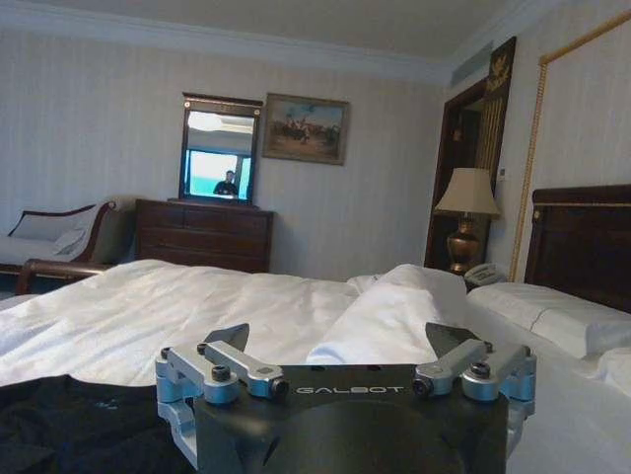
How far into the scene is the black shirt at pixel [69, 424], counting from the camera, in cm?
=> 51.9 cm
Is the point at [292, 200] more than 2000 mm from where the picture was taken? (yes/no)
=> yes
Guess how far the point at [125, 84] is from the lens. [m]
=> 3.475 m
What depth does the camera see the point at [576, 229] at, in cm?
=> 181.6 cm
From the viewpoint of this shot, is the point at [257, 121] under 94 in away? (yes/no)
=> no
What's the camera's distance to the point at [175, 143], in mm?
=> 3561 mm
